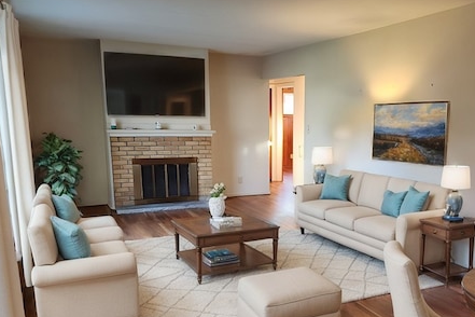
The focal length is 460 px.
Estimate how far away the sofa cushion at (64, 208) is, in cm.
455.9
